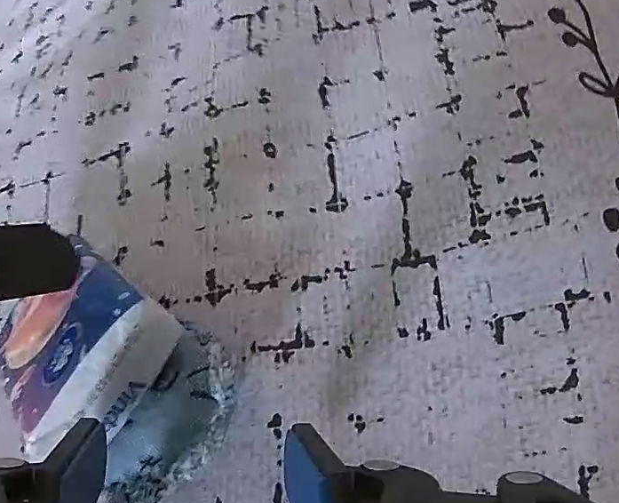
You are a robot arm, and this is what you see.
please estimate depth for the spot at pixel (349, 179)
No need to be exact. approx. 20 cm
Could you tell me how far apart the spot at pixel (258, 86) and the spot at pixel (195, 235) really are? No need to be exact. approx. 6 cm
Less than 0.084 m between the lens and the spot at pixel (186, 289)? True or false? false
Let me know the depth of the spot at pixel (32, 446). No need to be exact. approx. 15 cm
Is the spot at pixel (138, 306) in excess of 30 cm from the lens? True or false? false
